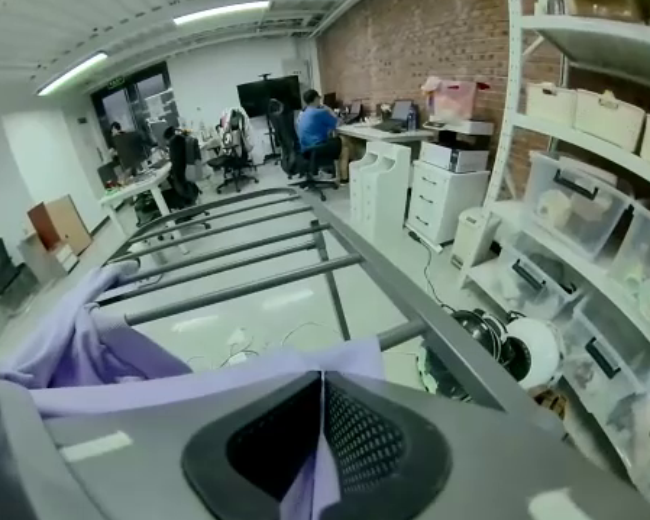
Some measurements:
From the camera's point of view, which is nearer: the surface at (495,242) or the surface at (345,152)?
The surface at (495,242)

From the camera's point of view, which is nearer: the surface at (371,74) or the surface at (397,313)?
The surface at (397,313)

Give me the range from the camera to the surface at (372,310). Use m.
1.23 metres

What is the distance between the camera and the surface at (391,310)? Use m.
1.22 metres

